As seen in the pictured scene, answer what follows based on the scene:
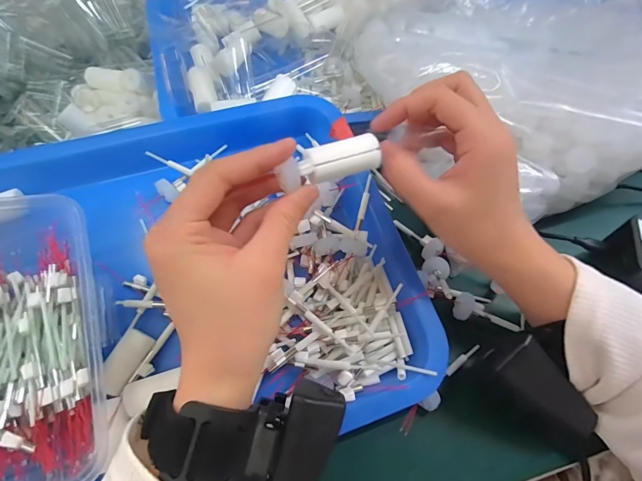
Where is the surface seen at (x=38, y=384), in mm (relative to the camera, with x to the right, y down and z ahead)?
(-155, 79, 197)

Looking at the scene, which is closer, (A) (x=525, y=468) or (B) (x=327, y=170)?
(B) (x=327, y=170)

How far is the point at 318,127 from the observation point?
0.320 meters

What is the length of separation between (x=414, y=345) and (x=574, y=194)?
7.34 inches

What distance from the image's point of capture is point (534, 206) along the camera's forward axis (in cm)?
29.0

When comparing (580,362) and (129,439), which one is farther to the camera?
(580,362)

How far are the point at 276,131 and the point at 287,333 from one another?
178mm

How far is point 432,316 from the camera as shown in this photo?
0.247 m

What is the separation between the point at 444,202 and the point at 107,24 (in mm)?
433

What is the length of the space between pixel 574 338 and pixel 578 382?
0.029 meters

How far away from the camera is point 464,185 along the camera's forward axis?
20.1 cm

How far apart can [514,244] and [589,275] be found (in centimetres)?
4.9

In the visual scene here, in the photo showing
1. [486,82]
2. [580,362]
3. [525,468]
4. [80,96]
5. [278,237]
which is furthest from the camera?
[80,96]

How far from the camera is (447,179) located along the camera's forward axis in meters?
0.204

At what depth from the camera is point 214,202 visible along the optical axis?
0.171 m

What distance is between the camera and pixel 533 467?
0.764 feet

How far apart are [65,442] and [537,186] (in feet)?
1.153

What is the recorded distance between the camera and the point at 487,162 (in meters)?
0.203

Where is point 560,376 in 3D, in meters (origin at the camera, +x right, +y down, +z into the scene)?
(0.142, 0.080, 0.212)

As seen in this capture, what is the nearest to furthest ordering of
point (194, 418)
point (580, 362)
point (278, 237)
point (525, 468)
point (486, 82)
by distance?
1. point (194, 418)
2. point (278, 237)
3. point (580, 362)
4. point (525, 468)
5. point (486, 82)

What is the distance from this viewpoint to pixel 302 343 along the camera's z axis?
0.808 feet

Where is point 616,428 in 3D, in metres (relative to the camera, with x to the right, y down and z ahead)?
(0.170, 0.109, 0.207)
